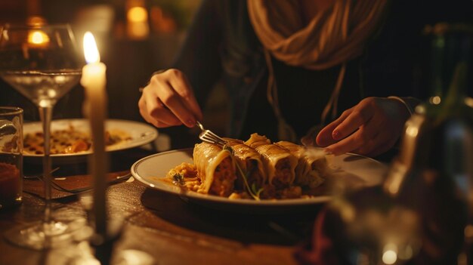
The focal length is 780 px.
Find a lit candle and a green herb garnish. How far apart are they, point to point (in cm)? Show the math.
Lit candle: at (97, 127), depth ≈ 68.9 cm
Green herb garnish: at (245, 177), depth ≈ 84.2 cm
Gap in the image plane ≈ 14.2 cm
Depth gap = 84.2 - 68.9 = 15.3 cm
Straight-line distance = sqrt(gap in the image plane^2 + depth gap^2) = sqrt(14.2^2 + 15.3^2) = 20.9 cm
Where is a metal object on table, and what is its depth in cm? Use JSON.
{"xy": [81, 189], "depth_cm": 88.9}
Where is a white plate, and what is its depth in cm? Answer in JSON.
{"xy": [341, 171], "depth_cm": 90.1}
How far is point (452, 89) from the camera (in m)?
0.636
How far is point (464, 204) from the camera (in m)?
0.645
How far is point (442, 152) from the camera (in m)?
0.642
